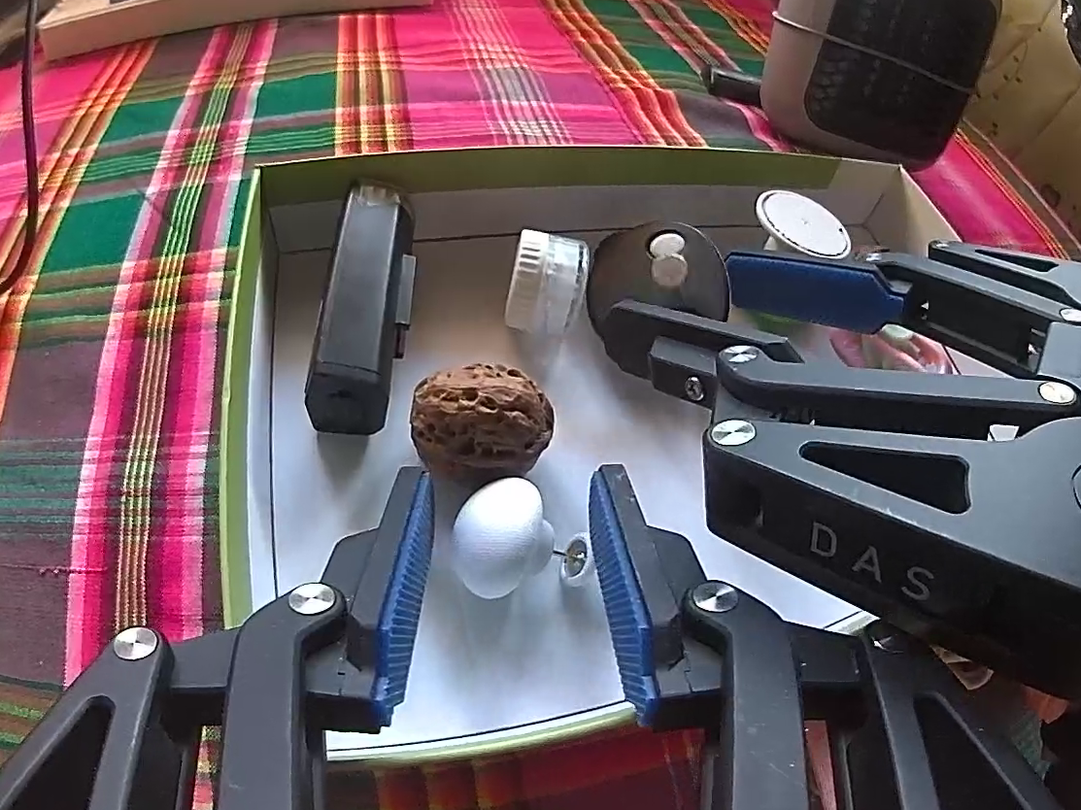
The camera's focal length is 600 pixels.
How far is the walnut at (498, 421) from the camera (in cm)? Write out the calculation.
True size ≈ 3.1 cm
Endpoints: (411, 421), (553, 421)
Size in the image = 553 - 411 = 142 px
Distance from the camera = focal length · true size / size in the image = 600 · 3.1 / 142 = 13.1 cm
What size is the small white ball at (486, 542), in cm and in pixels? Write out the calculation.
True size ≈ 2.0 cm
Endpoints: (454, 554), (547, 522)
Size in the image = √((547 - 454)² + (554 - 522)²) = 98 px
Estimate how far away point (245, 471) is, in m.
0.11
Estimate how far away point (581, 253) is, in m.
0.16
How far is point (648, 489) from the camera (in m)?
0.14
